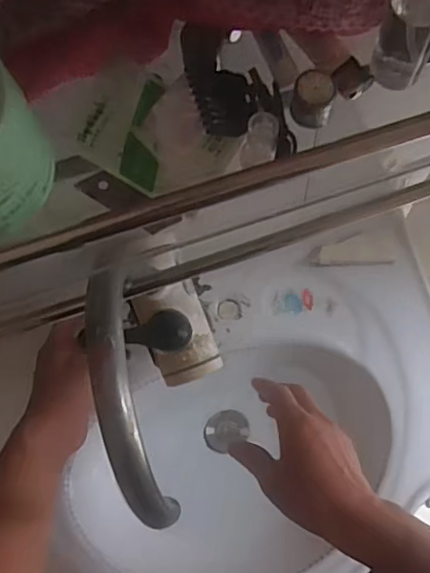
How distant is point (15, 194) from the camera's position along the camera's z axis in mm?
294

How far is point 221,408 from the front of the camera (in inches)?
29.73

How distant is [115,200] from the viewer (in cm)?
32.1

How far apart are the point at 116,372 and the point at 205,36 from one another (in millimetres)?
197

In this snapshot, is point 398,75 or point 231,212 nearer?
point 398,75

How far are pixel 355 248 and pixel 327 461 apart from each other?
1.149ft

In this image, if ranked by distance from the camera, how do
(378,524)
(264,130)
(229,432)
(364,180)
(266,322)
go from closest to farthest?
(264,130)
(378,524)
(364,180)
(266,322)
(229,432)

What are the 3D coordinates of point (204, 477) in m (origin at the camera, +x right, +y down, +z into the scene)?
(-0.014, 0.267, 0.737)

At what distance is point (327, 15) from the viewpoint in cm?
31.0

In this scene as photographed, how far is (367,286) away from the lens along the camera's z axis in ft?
2.25

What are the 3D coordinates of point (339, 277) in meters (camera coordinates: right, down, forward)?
(0.157, -0.008, 0.691)

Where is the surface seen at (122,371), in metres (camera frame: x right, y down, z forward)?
(-0.052, 0.049, 0.314)

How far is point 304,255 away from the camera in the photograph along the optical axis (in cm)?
69.1

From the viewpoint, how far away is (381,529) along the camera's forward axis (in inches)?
14.49

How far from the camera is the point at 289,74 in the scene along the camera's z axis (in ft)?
1.07

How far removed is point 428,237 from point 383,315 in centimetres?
72.9

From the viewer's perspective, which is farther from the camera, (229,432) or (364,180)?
(229,432)

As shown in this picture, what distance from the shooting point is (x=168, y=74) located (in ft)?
1.10

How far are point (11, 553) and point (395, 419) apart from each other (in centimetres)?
43.7

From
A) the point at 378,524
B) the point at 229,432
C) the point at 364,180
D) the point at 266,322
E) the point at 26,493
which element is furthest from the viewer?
the point at 229,432

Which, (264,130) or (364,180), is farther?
(364,180)

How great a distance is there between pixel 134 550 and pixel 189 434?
17.0cm

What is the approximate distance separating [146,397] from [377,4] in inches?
21.73
